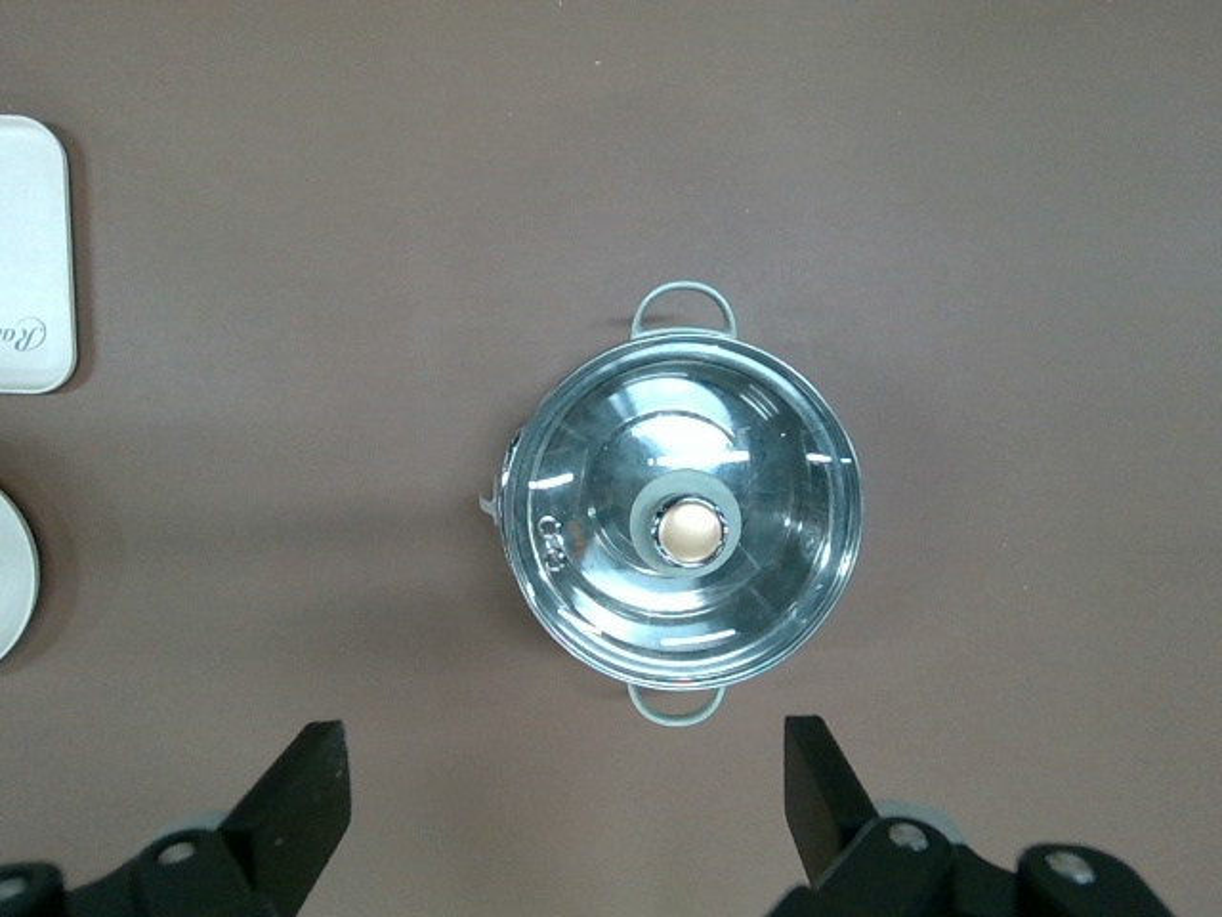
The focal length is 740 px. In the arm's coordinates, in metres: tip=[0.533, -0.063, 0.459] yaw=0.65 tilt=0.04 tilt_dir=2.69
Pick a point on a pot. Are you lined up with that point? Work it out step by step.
Pot: pixel (673, 505)
Spot straight below the gripper: (606, 495)
Gap right in the picture ≈ 0.043 m
Gap up in the picture ≈ 0.012 m
Picture right, in the arm's axes = (cos(yaw), sin(yaw)) = (cos(0.65), sin(0.65)) = (0.796, 0.605)
Picture up, in the arm's axes = (-sin(yaw), cos(yaw)) = (-0.605, 0.796)
Move = gap right * picture right + gap up * picture up = 0.043 * (0.796, 0.605) + 0.012 * (-0.605, 0.796) = (0.027, 0.036) m
Target = tip + move = (0.533, -0.063) + (0.027, 0.036) = (0.560, -0.027) m
Distance to move = sqrt(0.027^2 + 0.036^2) = 0.045 m
Lined up (within 0.02 m)? 0.045 >= 0.02, so no
